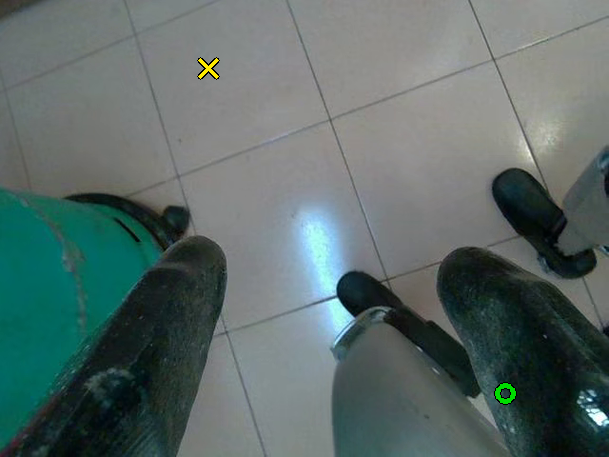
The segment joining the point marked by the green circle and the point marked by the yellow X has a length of 74.7 cm.
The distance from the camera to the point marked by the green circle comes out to 7.5 cm.
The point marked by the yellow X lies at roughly 71.0 cm from the camera.
